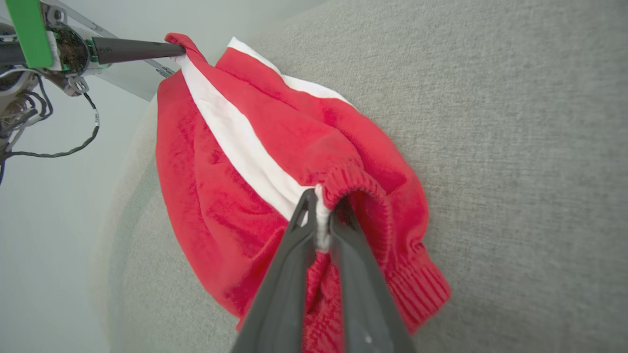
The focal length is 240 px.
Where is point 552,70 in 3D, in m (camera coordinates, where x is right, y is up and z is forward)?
(0.110, 0.048, 0.105)

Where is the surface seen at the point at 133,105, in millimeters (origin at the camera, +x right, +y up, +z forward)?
(-657, 259, 871)

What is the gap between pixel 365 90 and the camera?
164mm

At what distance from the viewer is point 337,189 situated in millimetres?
89

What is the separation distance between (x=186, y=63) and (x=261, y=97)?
5.43 inches

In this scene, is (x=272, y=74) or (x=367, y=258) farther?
(x=272, y=74)

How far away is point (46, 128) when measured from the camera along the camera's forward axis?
700 mm

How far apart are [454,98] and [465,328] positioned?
0.108 meters

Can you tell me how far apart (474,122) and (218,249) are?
16.6cm

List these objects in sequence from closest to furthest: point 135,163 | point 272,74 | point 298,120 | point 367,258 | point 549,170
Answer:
point 367,258
point 549,170
point 298,120
point 272,74
point 135,163

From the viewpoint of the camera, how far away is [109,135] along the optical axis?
82.8 cm

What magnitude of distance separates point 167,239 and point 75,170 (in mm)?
816

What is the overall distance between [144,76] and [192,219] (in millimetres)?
1109

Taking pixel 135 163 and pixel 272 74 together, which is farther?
pixel 135 163

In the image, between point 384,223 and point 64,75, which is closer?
point 384,223

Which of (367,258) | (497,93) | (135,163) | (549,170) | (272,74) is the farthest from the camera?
(135,163)

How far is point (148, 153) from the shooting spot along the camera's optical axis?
14.71 inches

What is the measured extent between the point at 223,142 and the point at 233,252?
7.8 cm

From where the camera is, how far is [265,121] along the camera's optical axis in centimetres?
16.8

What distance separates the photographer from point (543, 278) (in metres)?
0.085

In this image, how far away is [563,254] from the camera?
84mm

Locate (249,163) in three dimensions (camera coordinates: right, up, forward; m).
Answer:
(-0.040, 0.007, 0.155)

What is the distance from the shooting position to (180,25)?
78.5 centimetres
